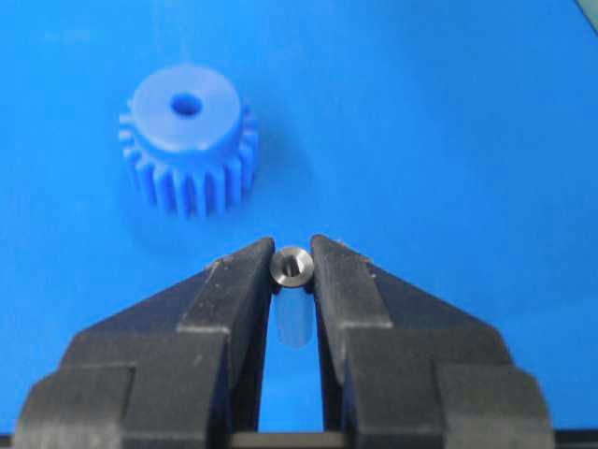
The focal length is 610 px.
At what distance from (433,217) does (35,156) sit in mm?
206

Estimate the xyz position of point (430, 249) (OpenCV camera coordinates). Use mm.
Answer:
(68, 8, 305)

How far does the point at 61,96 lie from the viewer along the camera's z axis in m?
0.329

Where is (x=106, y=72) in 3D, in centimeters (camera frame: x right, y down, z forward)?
(-10.5, -9.0, 34.0)

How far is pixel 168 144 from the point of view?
0.265m

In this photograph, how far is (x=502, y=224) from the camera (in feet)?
1.037

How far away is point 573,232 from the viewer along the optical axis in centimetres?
31.8

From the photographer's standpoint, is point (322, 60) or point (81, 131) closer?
point (81, 131)

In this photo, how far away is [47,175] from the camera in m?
0.303

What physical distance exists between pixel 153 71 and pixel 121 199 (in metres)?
0.087

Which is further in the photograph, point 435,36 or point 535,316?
point 435,36

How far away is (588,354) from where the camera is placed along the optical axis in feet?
0.930

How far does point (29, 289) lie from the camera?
10.70 inches

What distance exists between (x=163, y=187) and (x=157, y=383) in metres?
0.209

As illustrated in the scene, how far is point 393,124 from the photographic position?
34.3 cm

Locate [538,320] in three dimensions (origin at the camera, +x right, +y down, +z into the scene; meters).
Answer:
(0.116, 0.042, 0.290)

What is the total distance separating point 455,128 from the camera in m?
0.346

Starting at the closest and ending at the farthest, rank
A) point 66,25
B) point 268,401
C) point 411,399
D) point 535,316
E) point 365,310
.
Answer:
point 411,399
point 365,310
point 268,401
point 535,316
point 66,25

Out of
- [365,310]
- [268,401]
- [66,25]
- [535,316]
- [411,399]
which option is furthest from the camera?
[66,25]

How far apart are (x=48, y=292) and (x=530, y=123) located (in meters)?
0.276

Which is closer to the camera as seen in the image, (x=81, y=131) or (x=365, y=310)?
(x=365, y=310)

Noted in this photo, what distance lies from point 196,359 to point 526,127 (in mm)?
315

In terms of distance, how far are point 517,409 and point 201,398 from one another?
0.041 m
